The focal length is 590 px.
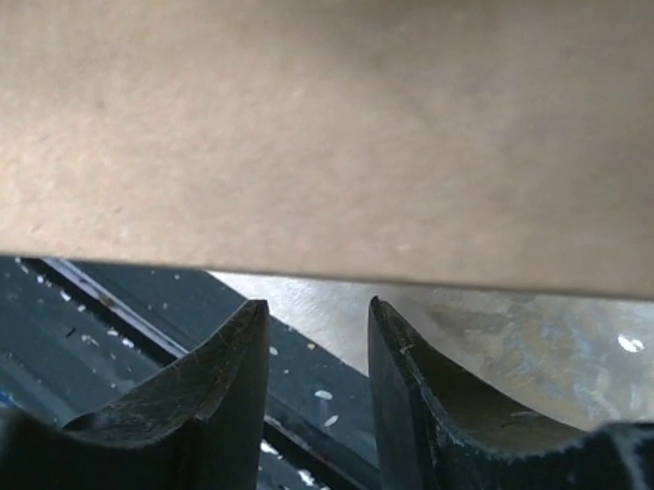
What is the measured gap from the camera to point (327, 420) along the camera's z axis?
19.5 cm

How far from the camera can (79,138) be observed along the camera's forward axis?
0.219 ft

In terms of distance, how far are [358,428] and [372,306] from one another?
0.07 metres

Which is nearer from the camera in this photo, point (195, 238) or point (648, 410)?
point (195, 238)

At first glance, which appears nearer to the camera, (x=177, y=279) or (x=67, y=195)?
(x=67, y=195)

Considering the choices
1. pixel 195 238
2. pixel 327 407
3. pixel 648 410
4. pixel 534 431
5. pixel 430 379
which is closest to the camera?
pixel 534 431

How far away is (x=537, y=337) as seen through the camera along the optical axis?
164 millimetres

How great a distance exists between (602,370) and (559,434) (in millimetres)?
135

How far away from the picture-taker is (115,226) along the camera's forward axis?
0.216 ft

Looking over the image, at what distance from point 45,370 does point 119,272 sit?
58 mm

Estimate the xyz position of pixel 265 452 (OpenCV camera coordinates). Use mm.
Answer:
(-21, 71, 200)

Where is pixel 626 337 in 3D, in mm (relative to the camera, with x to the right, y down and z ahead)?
(79, 25, 154)

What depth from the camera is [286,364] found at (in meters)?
0.20

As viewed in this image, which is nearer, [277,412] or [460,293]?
[460,293]

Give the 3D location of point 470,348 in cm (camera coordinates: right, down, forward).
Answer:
(4.2, 3.0, 17.2)

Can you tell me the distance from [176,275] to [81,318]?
4.9cm

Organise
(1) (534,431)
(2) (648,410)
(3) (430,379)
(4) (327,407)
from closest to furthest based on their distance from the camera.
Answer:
(1) (534,431) < (3) (430,379) < (2) (648,410) < (4) (327,407)

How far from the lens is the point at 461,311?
171 millimetres

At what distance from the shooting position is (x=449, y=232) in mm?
57

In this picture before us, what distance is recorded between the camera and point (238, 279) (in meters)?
0.20

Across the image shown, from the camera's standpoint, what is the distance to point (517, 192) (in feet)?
0.18

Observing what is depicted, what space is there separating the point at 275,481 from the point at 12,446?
0.18 m
